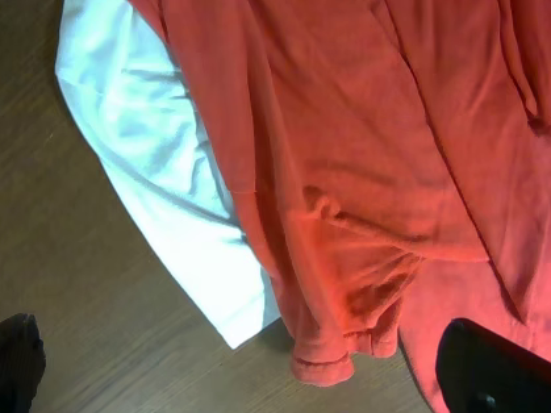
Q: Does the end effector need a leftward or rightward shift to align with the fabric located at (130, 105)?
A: left
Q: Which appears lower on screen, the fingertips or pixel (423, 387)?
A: pixel (423, 387)
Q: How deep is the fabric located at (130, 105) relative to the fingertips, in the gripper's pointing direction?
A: 18.6 centimeters
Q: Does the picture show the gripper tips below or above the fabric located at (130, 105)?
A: below
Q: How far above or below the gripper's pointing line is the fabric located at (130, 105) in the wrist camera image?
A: up: 0.5 centimeters
